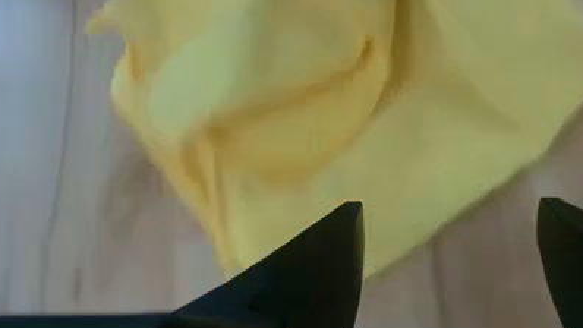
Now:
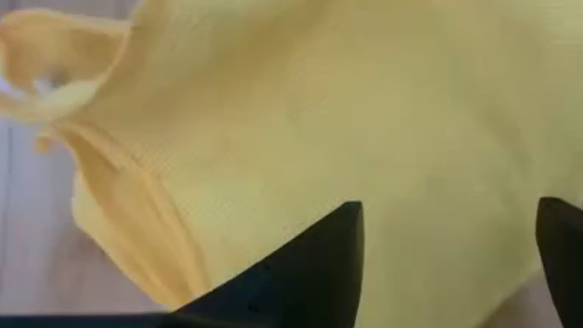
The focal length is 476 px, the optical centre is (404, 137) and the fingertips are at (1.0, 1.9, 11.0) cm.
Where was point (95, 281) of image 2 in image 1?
[152, 215]
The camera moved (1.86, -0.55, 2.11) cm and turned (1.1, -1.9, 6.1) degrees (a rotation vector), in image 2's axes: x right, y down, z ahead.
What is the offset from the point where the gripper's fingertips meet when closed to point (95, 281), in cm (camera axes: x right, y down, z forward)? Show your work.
Match in image 1: (152, 215)
Lens distortion: small
Without the rotation = (152, 215) rotated by (-1.1, 1.9, -6.1) degrees = (181, 248)
Parallax in x = 181 - 95 = 86 px
Pixels from centre = 181 - 404 = -223 px
Depth = (focal length * move right - pixels from centre * move ahead) / parallax = (476 * 1.86 - (-223) * 2.11) / 86 = (885.36 - (-470.53)) / 86 = 1355.89 / 86 = 15.8 cm
Right of the camera ≈ -10.4 cm
Down from the camera ≈ 4.9 cm
Offset = (right, down, depth) - fingertips = (-10.4, 4.9, 15.8) - (1.0, 1.9, 11.0) = (-11.4, 3.0, 4.8) cm
Between the fingers? no
